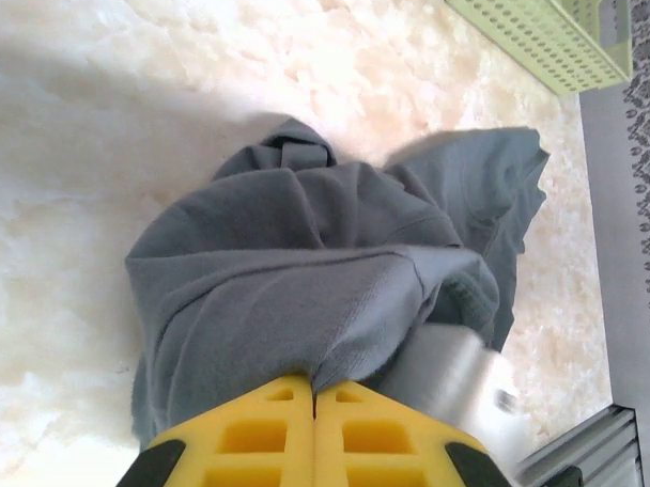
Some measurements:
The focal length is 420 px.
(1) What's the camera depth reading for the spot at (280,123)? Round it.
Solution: Estimated at 31 centimetres.
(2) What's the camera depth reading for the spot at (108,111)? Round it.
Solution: Estimated at 24 centimetres.
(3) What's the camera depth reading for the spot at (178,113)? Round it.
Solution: Estimated at 26 centimetres.
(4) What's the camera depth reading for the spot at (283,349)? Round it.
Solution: Estimated at 9 centimetres.
